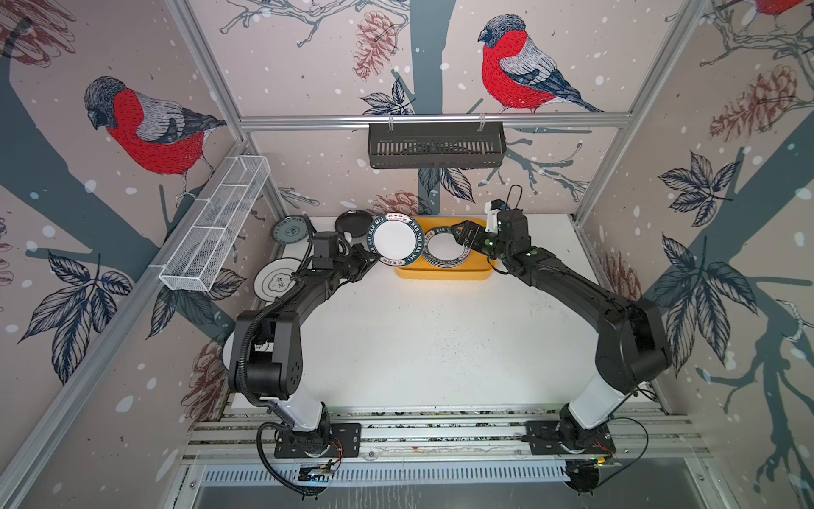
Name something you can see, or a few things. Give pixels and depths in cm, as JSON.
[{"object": "horizontal aluminium rail", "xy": [498, 121], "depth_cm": 91.8}, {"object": "black hanging basket", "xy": [409, 148], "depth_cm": 106.7}]
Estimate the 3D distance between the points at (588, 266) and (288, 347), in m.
1.013
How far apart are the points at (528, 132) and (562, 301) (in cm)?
64.8
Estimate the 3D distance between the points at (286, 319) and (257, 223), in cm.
75.8
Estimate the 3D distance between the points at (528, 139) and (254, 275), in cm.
102.2
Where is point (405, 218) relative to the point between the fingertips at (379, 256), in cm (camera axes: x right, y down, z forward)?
7.6, -11.9, 5.8
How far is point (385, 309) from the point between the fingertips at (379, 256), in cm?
18.0
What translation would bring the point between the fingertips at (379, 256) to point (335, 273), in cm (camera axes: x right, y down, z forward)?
-7.9, 3.3, -19.6
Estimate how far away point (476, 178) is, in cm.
113.9
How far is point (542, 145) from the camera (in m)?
1.034
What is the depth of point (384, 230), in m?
0.961
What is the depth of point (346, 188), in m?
1.160
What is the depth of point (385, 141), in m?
0.953
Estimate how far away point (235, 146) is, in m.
0.945
